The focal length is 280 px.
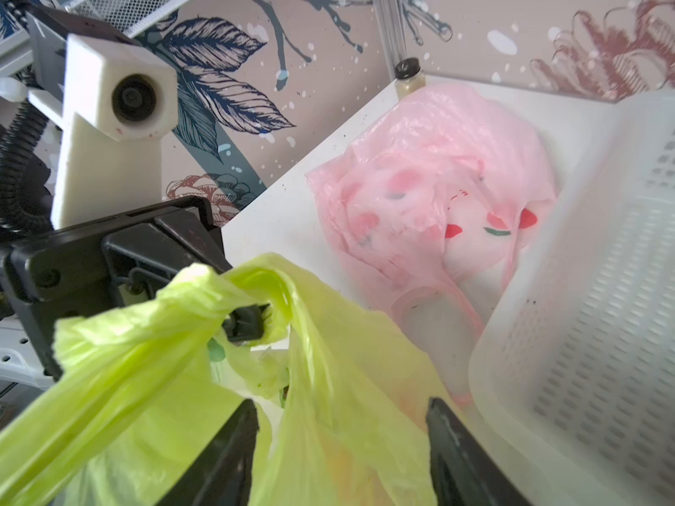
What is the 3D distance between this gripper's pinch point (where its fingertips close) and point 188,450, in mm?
60

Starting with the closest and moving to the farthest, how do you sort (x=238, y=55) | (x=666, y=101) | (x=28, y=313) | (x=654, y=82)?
(x=28, y=313)
(x=666, y=101)
(x=654, y=82)
(x=238, y=55)

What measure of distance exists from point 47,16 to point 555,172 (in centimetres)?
50.4

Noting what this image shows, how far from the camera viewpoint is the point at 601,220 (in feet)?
1.016

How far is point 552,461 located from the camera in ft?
0.546

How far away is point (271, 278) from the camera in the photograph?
0.118 m

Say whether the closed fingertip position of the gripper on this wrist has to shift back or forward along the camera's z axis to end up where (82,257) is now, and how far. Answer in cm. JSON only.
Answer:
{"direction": "forward", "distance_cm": 3.1}

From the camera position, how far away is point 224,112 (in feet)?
1.930

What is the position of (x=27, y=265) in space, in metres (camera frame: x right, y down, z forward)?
(-0.122, 0.005, 0.113)

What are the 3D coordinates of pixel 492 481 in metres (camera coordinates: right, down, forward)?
(0.034, 0.047, 0.063)

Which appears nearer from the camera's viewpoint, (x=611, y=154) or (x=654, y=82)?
(x=611, y=154)

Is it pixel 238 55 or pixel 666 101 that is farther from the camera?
pixel 238 55

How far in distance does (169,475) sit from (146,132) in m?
0.131

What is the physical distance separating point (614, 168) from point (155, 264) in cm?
41.3

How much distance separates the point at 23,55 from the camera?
39.1cm

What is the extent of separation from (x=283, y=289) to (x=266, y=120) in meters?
0.616

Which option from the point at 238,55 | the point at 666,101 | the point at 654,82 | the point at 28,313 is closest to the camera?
the point at 28,313

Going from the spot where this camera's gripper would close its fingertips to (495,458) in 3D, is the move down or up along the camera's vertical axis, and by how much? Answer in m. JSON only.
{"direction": "down", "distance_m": 0.122}

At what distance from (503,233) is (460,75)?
0.445 m

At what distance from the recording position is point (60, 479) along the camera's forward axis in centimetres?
7.7

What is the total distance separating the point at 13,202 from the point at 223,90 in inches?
19.77

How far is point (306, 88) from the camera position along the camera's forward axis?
65.9 cm

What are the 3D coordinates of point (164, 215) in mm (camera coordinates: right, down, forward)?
(-92, -19, 152)

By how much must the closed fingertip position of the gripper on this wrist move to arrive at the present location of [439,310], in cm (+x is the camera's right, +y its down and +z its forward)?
(12.4, 1.6, 25.2)

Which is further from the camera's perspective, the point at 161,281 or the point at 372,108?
the point at 372,108

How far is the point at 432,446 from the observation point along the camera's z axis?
0.088 metres

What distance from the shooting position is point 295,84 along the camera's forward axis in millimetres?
640
